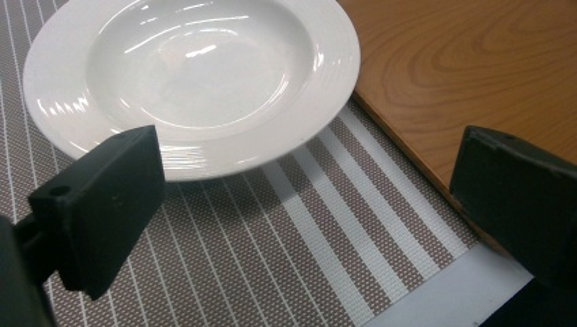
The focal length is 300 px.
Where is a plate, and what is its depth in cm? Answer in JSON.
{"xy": [232, 71], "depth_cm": 22.4}
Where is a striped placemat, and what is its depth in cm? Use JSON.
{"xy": [297, 241], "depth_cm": 16.6}
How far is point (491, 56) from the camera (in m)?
0.241
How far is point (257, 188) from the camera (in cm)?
18.2
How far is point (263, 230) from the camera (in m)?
0.168
